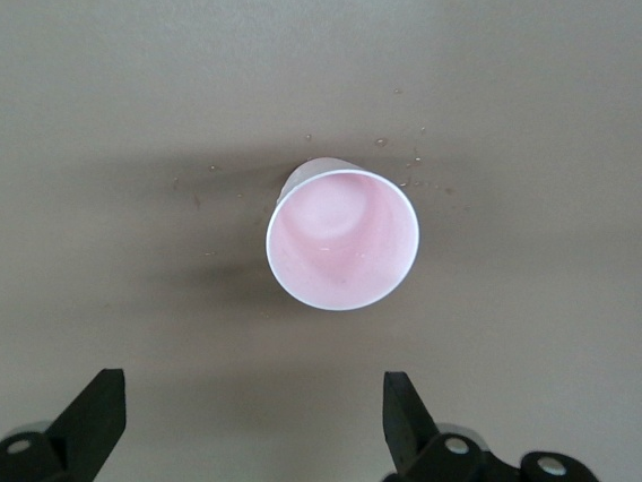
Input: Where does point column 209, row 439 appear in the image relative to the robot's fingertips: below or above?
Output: below
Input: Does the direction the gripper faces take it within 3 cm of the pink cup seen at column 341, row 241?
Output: no
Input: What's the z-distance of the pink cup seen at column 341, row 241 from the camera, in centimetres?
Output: 29.6 cm
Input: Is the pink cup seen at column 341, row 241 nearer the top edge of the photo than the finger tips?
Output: yes
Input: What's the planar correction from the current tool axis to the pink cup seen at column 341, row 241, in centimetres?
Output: right by 4.9 cm; up by 3.3 cm
